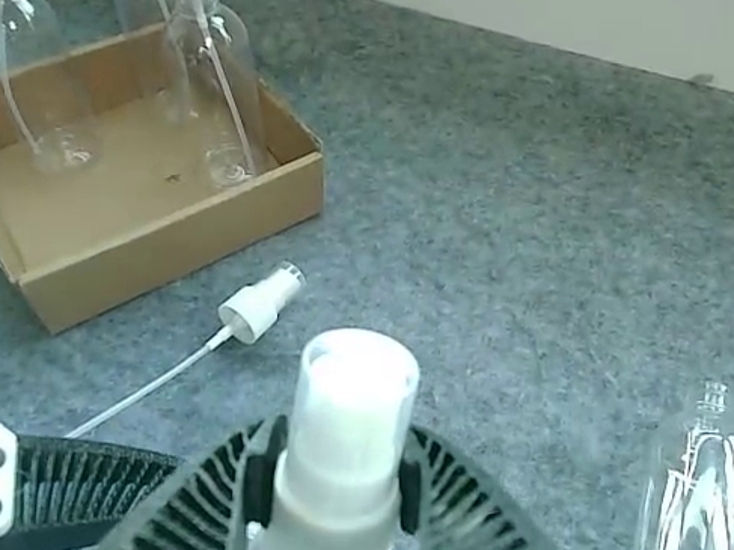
depth at the bare bottle at (689, 525) (centimeters):
26.8
the point at (178, 317) depth estimate (centimeters):
32.8
the point at (650, 285) z distance from camera (centimeters):
34.2
line length the point at (576, 30) to the bare bottle at (689, 525) (centimeters):
32.3
depth difference (the point at (576, 30) farther than the point at (21, 339)) (centimeters):
14.0
line length the point at (357, 531) to the point at (21, 339) (centimeters):
25.8
depth of the point at (109, 2) (centimeters):
49.6
